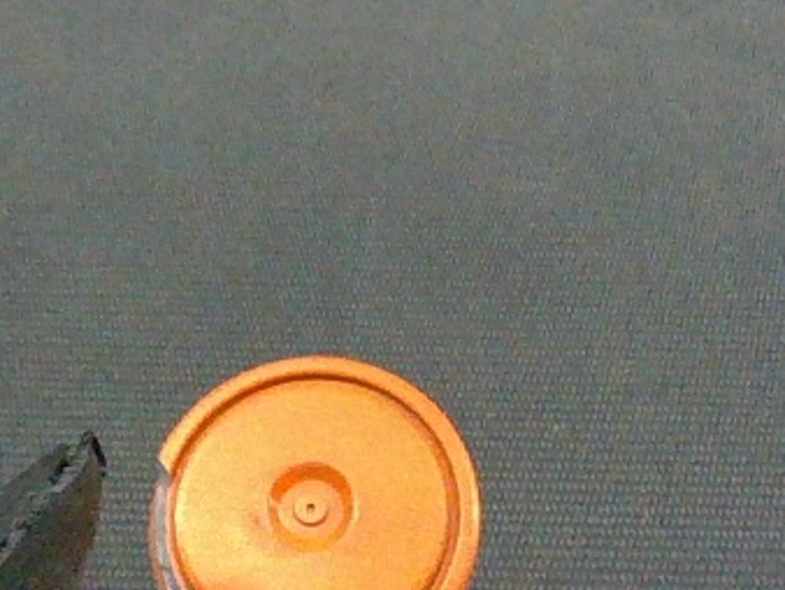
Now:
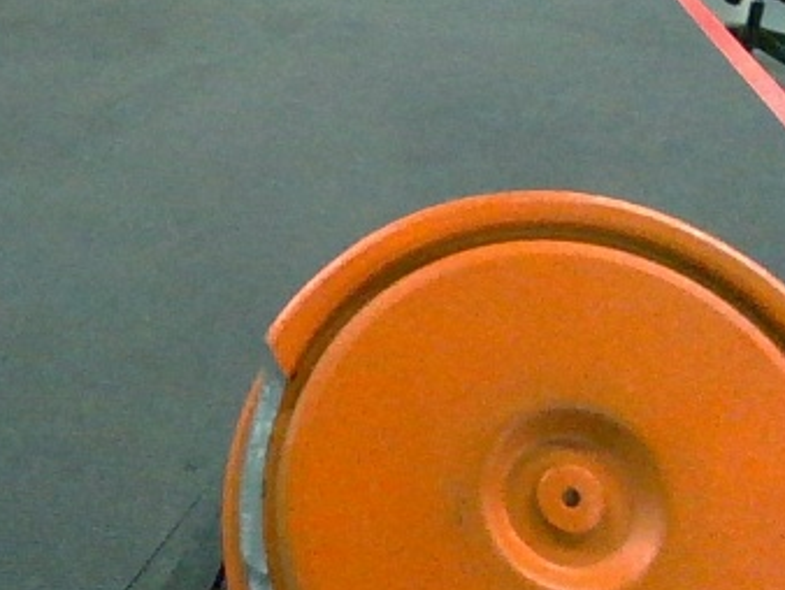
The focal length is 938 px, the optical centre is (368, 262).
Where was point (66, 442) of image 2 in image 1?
[120, 530]
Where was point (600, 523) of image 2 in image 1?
moved
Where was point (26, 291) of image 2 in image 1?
[1, 143]
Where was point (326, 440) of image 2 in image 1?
moved
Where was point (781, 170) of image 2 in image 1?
out of view
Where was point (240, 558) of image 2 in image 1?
moved
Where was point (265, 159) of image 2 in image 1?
out of view
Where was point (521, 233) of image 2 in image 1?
moved
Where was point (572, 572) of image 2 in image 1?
moved
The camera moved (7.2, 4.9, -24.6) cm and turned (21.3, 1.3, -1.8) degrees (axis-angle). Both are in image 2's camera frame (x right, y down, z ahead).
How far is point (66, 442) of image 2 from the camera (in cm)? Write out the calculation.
Same point in image 1: (120, 530)
Lens distortion: small
Without the rotation = (120, 530) rotated by (-21.3, -1.3, 1.8) degrees = (27, 968)
Parallax in y = 968 − 442 = 526 px
Pixels from centre = 968 − 262 = 706 px
Depth = (focal length × move down − pixels from centre × move ahead) ÷ parallax = (938 × 4.9 − 706 × (-24.6)) ÷ 526 = (4596.2 − (-17367.6)) ÷ 526 = 21963.8 ÷ 526 = 41.8 cm
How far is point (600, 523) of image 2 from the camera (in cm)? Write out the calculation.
Same point in image 1: it moved, so can't triangulate
Estimated depth ≈ 6.7 cm
